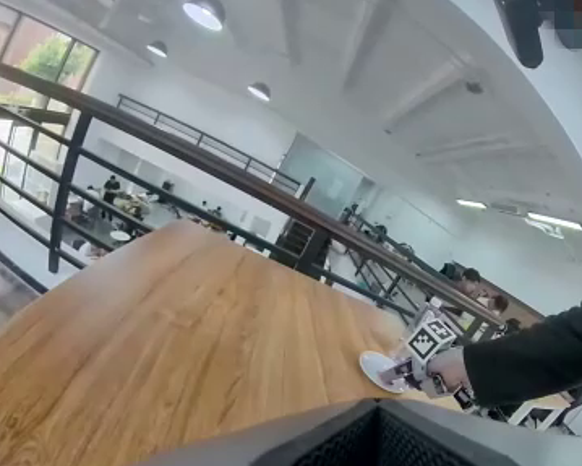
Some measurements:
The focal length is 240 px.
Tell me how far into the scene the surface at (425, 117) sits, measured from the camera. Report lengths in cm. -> Depth: 377.1 centimeters.
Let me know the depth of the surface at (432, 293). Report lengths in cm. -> That's 93.0 centimeters.
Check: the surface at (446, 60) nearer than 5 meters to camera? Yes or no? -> yes
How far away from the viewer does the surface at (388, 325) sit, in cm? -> I'd say 76.2 centimeters.
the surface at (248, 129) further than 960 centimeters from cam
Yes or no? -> no
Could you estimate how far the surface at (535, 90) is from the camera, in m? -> About 0.651 meters from the camera.
